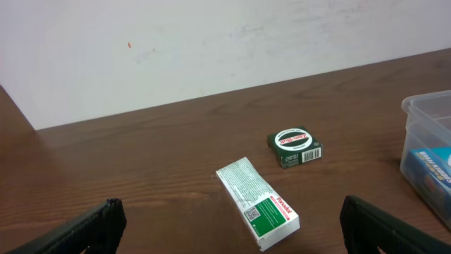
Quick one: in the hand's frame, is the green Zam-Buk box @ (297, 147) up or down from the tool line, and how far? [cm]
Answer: Down 10.2 centimetres
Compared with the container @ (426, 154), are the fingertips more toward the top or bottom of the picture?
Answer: Bottom
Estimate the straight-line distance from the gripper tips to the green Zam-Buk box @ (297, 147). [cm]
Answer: 26.1 centimetres
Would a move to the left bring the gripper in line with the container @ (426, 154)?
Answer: No
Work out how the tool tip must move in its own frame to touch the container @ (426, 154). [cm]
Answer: Right 22.1 centimetres, then down 6.4 centimetres, then forward 14.1 centimetres
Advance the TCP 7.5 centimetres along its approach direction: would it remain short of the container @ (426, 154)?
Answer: Yes
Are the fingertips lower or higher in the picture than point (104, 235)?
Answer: Higher
